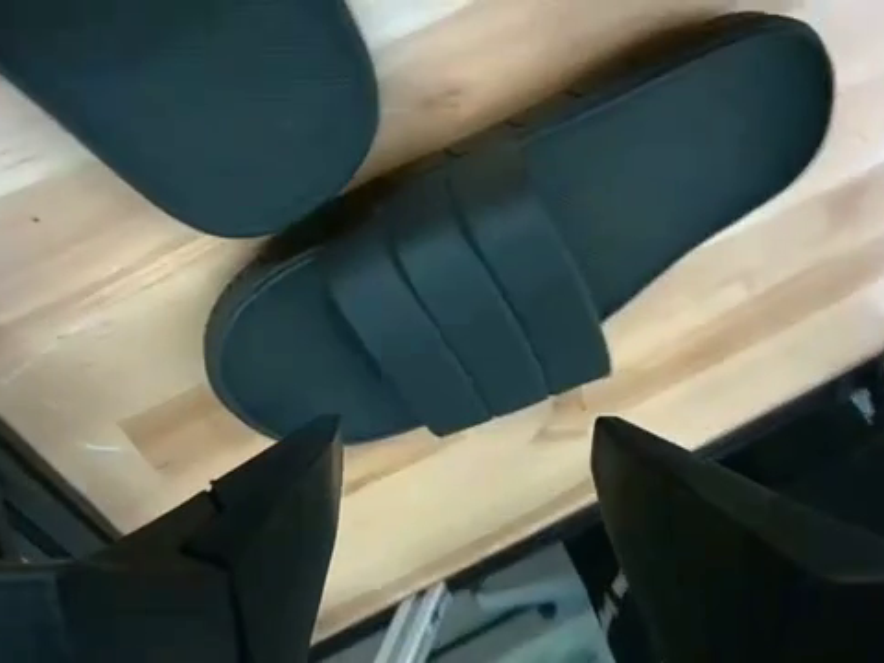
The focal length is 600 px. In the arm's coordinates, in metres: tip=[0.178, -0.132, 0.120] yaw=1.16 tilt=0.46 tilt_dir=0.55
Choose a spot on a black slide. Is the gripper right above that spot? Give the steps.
Black slide: pixel (387, 304)
Where the gripper would land: (312, 208)
Gap right in the picture: about 0.015 m
Gap up in the picture: about -0.024 m
Picture right, in the arm's axes = (cos(yaw), sin(yaw)) = (cos(1.16), sin(1.16)) = (0.399, 0.917)
Picture up, in the arm's axes = (-sin(yaw), cos(yaw)) = (-0.917, 0.399)
Move = gap right * picture right + gap up * picture up = 0.015 * (0.399, 0.917) + (-0.024) * (-0.917, 0.399) = (0.028, 0.004) m
New position = tip + move = (0.178, -0.132) + (0.028, 0.004) = (0.206, -0.128) m
Length of the move = sqrt(0.028^2 + 0.004^2) = 0.028 m
Lined up (within 0.02 m)? 0.028 >= 0.02, so no
